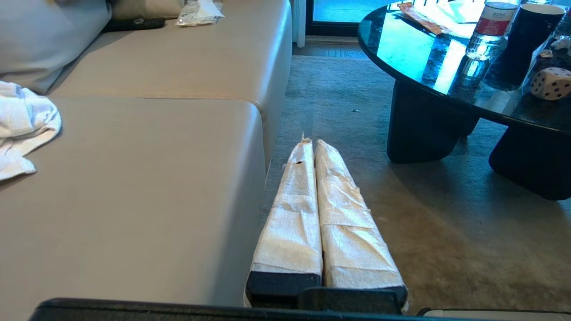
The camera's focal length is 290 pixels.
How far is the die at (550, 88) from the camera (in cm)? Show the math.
Actual span ≈ 6.5 cm
Edge pixels: (550, 67), (550, 100)
Span in pixels = 100 - 67 = 33 px
Depth = focal length · actual span / span in pixels = 290 · 6.5 / 33 = 57.1 cm
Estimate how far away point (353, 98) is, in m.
1.435
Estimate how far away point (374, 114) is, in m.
1.328
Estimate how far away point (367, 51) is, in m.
0.794
